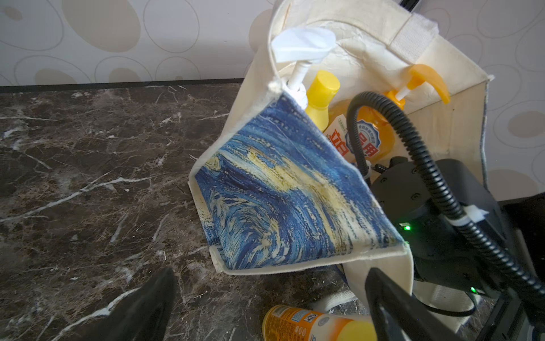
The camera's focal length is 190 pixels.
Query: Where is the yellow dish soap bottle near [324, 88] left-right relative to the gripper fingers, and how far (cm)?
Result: 5.3 cm to the right
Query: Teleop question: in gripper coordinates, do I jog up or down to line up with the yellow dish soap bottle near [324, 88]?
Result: Up
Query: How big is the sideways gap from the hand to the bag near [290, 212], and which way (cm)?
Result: 1.7 cm to the right
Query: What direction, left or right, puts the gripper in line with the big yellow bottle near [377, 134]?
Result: Right
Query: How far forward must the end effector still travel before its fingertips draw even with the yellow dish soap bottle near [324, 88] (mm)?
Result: Approximately 139 mm
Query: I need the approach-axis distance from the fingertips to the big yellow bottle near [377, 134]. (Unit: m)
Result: Approximately 0.182 m
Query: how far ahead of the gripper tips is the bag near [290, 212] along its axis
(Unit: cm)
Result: Approximately 6.8 cm
